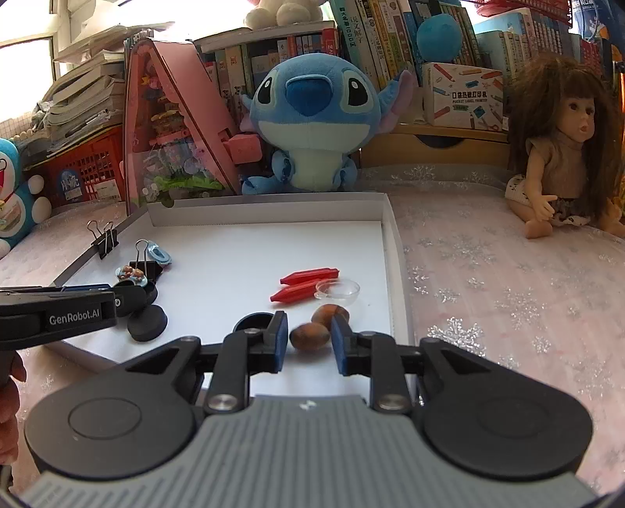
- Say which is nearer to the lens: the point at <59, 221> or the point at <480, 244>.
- the point at <480, 244>
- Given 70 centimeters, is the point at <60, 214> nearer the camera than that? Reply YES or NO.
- YES
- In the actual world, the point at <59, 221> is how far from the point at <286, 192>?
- 47.7 centimeters
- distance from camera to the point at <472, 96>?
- 33.2 centimeters
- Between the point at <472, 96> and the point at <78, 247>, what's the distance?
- 60.9 centimeters
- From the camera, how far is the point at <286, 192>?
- 32.2 centimeters
